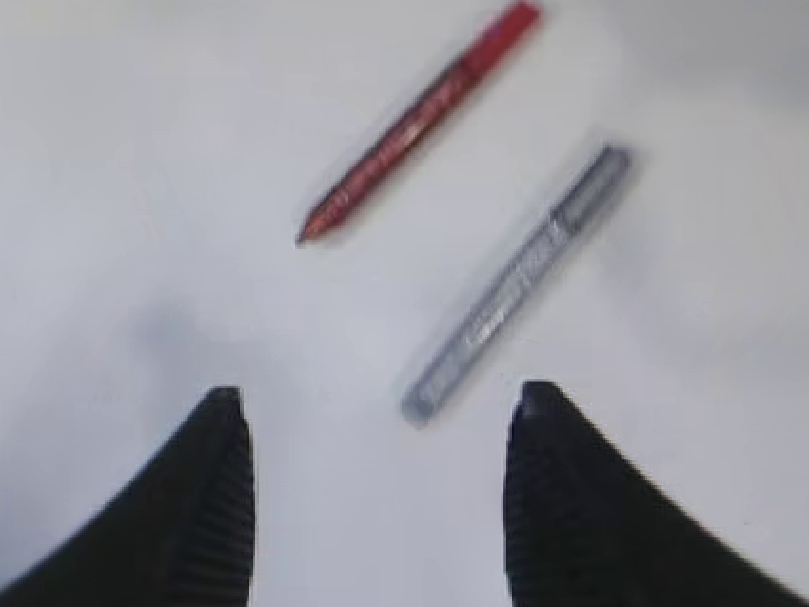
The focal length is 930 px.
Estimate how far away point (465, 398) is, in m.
0.358
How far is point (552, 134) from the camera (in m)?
0.353
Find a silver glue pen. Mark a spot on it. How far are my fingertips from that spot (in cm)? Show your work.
Where the fingertips would meet: at (374, 411), depth ~ 12.1 cm
Silver glue pen: at (572, 223), depth ~ 34.0 cm
Ahead = object depth - fingertip depth = 34.0 - 12.1 = 21.9 cm
Right of the fingertips ~ 7.0 cm
Down from the fingertips ~ -2.2 cm
Total distance = sqrt(ahead**2 + right**2 + down**2) = sqrt(21.9**2 + 7.0**2 + (-2.2)**2) = 23.1 cm
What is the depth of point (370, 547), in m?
0.367
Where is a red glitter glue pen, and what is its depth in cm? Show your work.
Pixel: (474, 65)
Edge pixels: (298, 241), (533, 5)
Span in pixels = sqrt((533 - 298)**2 + (241 - 5)**2) = 333 px
Actual span ~ 13.0 cm
Depth = focal length * actual span / span in pixels = 930 * 13.0 / 333 = 36.3 cm
